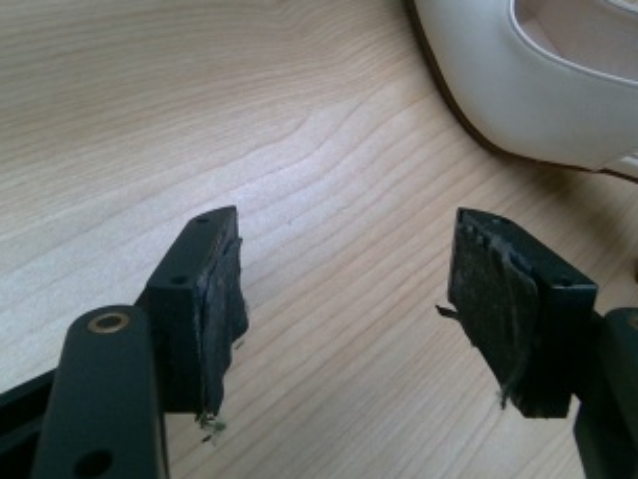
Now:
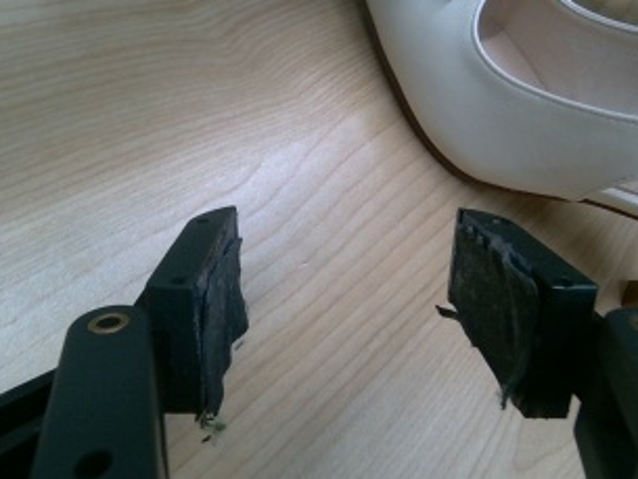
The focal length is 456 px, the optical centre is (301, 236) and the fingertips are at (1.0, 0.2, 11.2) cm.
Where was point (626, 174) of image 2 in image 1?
out of view
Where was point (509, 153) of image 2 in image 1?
[537, 123]
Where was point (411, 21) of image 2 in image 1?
out of view
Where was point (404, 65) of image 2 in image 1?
[441, 40]
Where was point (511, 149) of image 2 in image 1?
[539, 119]
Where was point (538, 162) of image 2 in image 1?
[565, 132]
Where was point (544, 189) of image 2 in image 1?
[568, 159]
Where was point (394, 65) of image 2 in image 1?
[431, 41]
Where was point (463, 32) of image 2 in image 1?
[500, 8]
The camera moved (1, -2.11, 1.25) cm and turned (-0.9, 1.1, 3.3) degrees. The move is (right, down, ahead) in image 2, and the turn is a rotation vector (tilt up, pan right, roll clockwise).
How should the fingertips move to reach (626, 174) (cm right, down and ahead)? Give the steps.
In image 1: out of view, so can't triangulate
Depth by eye: about 13.7 cm
Right of the camera = (x - centre x) * depth / focal length = (626 - 301) * 13.7 / 456 = 9.8 cm
Down from the camera = (y - centre y) * depth / focal length = (174 - 236) * 13.7 / 456 = -1.9 cm
Offset = (right, down, depth) - fingertips = (9.8, -1.9, 13.7) - (1.0, 0.2, 11.2) = (8.8, -2.1, 2.5) cm
Between the fingers? no
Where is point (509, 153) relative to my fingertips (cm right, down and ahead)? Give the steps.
In image 1: (537, 123)
Lens distortion: small
With the camera's turn undone = (537, 123) rotated by (0.9, -1.1, -3.3) degrees = (520, 103)
Disparity in y = 103 - 153 = -50 px
Pixels from centre = 103 - 236 = -133 px
Depth = (focal length * move down - pixels from centre * move ahead) / disparity = (456 * (-2.11) - (-133) * 1.25) / (-50) = (-962.16 - (-166.25)) / (-50) = -795.91 / (-50) = 15.9 cm
Right of the camera = (x - centre x) * depth / focal length = (509 - 301) * 15.9 / 456 = 7.3 cm
Down from the camera = (y - centre y) * depth / focal length = (153 - 236) * 15.9 / 456 = -2.9 cm
Offset = (right, down, depth) - fingertips = (7.3, -2.9, 15.9) - (1.0, 0.2, 11.2) = (6.3, -3.1, 4.7) cm
Between the fingers? no
